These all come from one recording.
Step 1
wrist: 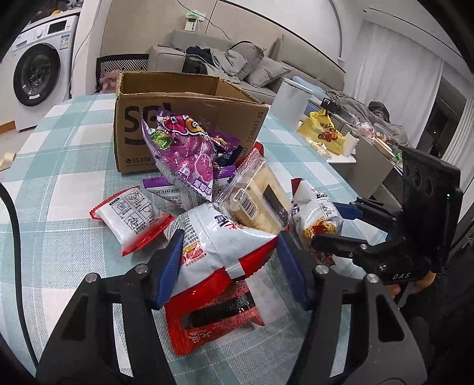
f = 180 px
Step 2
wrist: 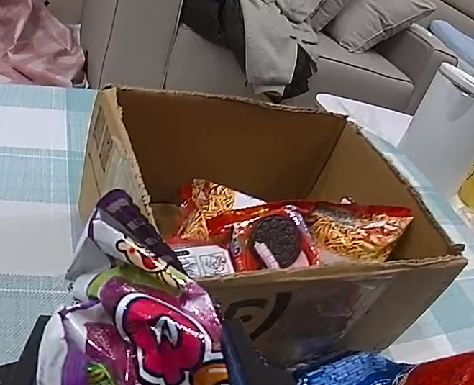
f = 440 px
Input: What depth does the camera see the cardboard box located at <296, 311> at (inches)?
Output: 10 inches
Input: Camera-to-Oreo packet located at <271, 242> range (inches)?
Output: 12 inches
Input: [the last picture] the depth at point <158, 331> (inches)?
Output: 4 inches
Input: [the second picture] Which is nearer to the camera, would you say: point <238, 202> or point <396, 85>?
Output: point <238, 202>
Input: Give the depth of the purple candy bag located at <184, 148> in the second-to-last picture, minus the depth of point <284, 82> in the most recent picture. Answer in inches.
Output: -57 inches
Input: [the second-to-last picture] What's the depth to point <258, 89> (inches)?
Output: 71 inches
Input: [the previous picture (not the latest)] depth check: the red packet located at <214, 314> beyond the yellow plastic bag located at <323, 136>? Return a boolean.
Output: false
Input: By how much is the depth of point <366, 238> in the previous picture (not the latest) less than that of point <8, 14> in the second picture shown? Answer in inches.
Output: 58 inches
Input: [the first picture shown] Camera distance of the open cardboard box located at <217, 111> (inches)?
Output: 10 inches
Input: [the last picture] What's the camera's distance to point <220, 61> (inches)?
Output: 64 inches
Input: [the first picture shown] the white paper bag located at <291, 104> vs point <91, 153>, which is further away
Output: the white paper bag located at <291, 104>
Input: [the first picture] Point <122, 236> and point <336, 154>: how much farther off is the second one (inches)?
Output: 34 inches
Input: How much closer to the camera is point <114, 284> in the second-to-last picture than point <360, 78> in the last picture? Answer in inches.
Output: 70 inches
